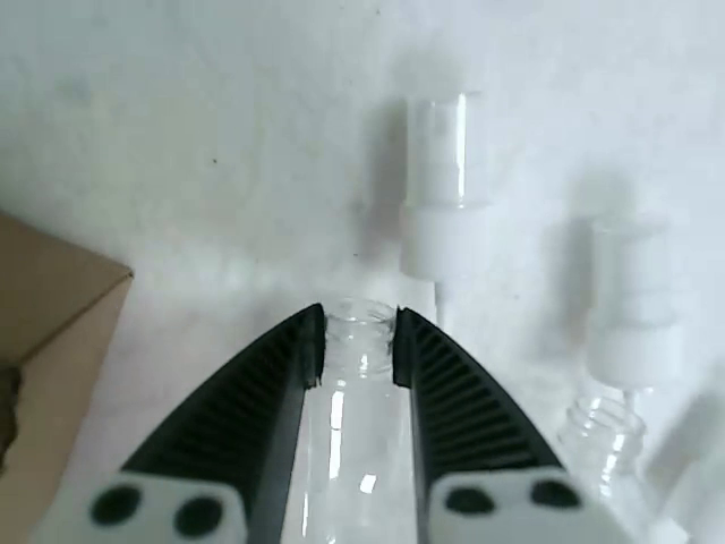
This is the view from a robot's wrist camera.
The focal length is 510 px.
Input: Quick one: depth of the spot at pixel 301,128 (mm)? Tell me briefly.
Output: The camera sees the spot at pixel 301,128 at a depth of 131 mm.
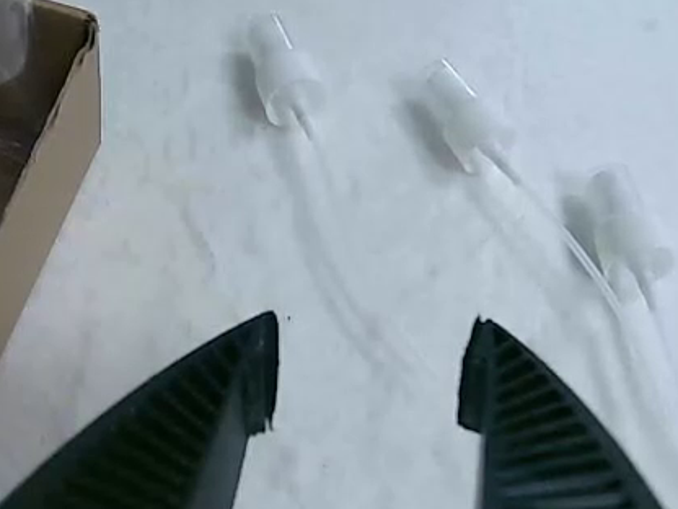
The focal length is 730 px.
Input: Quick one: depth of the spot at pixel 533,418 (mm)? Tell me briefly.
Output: The camera sees the spot at pixel 533,418 at a depth of 106 mm.
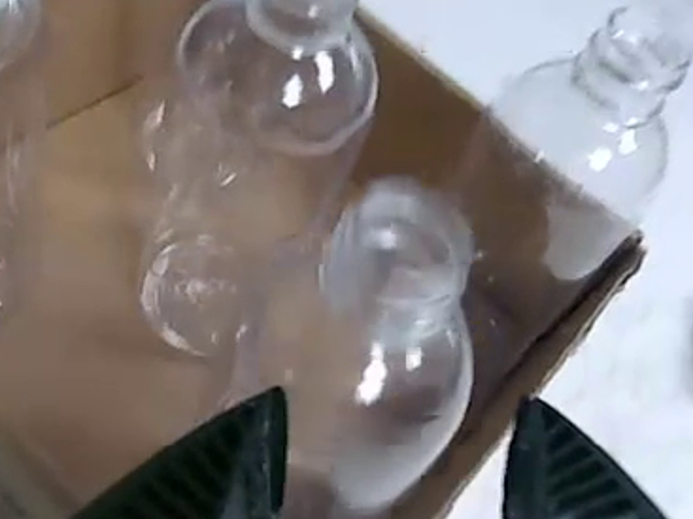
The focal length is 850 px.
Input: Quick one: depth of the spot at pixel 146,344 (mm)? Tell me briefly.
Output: The camera sees the spot at pixel 146,344 at a depth of 233 mm.
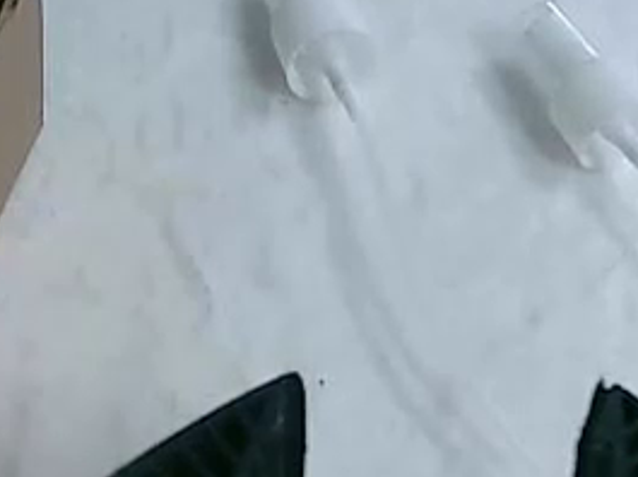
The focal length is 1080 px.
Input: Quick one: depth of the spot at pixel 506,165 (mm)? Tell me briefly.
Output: The camera sees the spot at pixel 506,165 at a depth of 267 mm.
